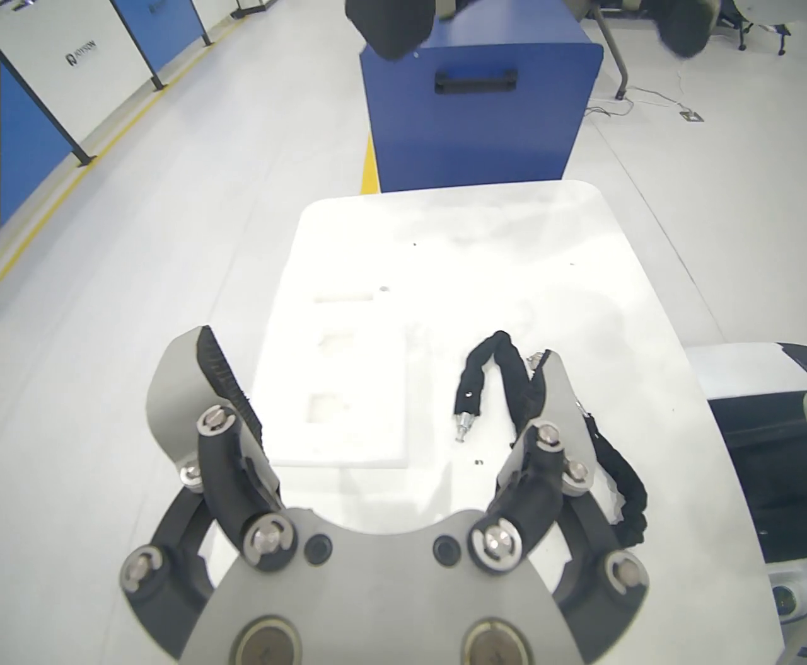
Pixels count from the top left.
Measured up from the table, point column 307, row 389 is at 2.9 cm.
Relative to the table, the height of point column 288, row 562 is 31.5 cm.
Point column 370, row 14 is 35.2 cm above the table.
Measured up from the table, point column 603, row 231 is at 0.0 cm.
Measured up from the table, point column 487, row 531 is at 30.9 cm.
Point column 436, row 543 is 31.0 cm above the table.
